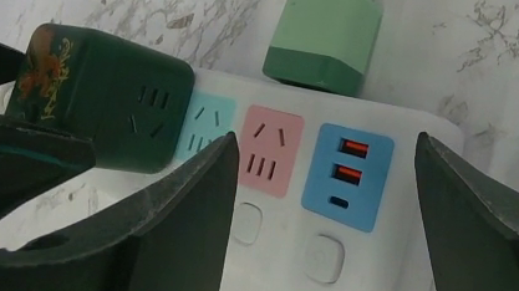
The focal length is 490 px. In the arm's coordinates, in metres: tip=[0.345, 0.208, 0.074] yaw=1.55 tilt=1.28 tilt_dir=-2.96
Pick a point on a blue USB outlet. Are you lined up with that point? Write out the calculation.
Blue USB outlet: at (350, 167)
Where the gripper would land, going straight down: (375, 164)
Gap right in the picture ~ -0.011 m
Gap up in the picture ~ 0.000 m
Picture right, in the arm's axes = (cos(yaw), sin(yaw)) = (cos(1.55), sin(1.55)) = (0.021, 1.000)
Picture up, in the arm's axes = (-sin(yaw), cos(yaw)) = (-1.000, 0.021)
Move = gap right * picture right + gap up * picture up = -0.011 * (0.021, 1.000) + 0.000 * (-1.000, 0.021) = (0.000, -0.011) m
Target = tip + move = (0.345, 0.208) + (0.000, -0.011) = (0.345, 0.197) m
Length of the move = sqrt(0.000**2 + (-0.011)**2) = 0.011 m
Lined up (within 0.02 m)? 0.011 < 0.02, so yes
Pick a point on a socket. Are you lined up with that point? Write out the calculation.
Socket: at (269, 141)
Where the gripper would land, going straight down: (375, 164)
Gap right in the picture ~ -0.050 m
Gap up in the picture ~ 0.015 m
Picture right, in the arm's axes = (cos(yaw), sin(yaw)) = (cos(1.55), sin(1.55)) = (0.021, 1.000)
Picture up, in the arm's axes = (-sin(yaw), cos(yaw)) = (-1.000, 0.021)
Move = gap right * picture right + gap up * picture up = -0.050 * (0.021, 1.000) + 0.015 * (-1.000, 0.021) = (-0.016, -0.050) m
Target = tip + move = (0.345, 0.208) + (-0.016, -0.050) = (0.329, 0.158) m
Length of the move = sqrt((-0.016)**2 + (-0.050)**2) = 0.052 m
Lined up (within 0.02 m)? 0.052 >= 0.02, so no
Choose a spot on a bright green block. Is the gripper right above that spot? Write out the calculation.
Bright green block: at (327, 29)
Where the gripper would land, going straight down: (375, 164)
Gap right in the picture ~ -0.021 m
Gap up in the picture ~ 0.060 m
Picture right, in the arm's axes = (cos(yaw), sin(yaw)) = (cos(1.55), sin(1.55)) = (0.021, 1.000)
Picture up, in the arm's axes = (-sin(yaw), cos(yaw)) = (-1.000, 0.021)
Move = gap right * picture right + gap up * picture up = -0.021 * (0.021, 1.000) + 0.060 * (-1.000, 0.021) = (-0.060, -0.020) m
Target = tip + move = (0.345, 0.208) + (-0.060, -0.020) = (0.285, 0.188) m
Length of the move = sqrt((-0.060)**2 + (-0.020)**2) = 0.063 m
Lined up (within 0.02 m)? 0.063 >= 0.02, so no
